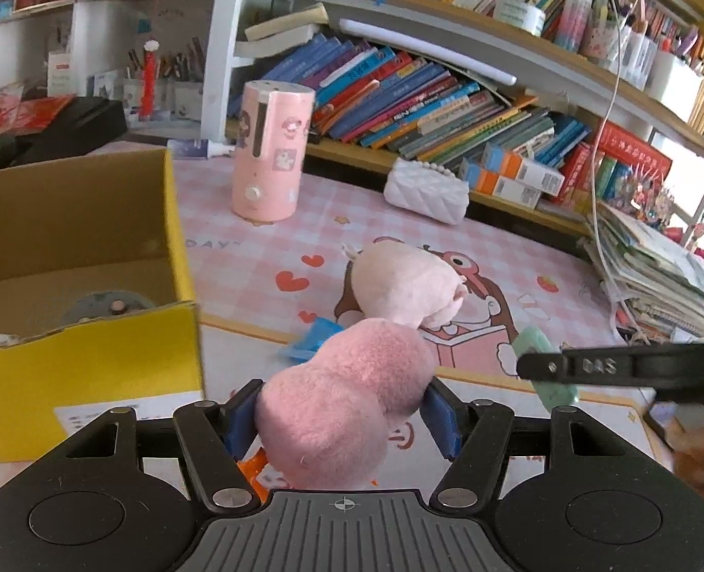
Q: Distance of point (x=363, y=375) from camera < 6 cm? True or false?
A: False.
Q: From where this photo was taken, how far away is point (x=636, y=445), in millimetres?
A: 289 mm.
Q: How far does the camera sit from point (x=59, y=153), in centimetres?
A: 47.9 cm.
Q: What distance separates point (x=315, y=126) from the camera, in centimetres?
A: 63.5 cm.
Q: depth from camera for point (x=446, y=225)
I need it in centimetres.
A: 56.6 cm.
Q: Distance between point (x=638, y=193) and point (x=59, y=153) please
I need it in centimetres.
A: 103.1 cm.
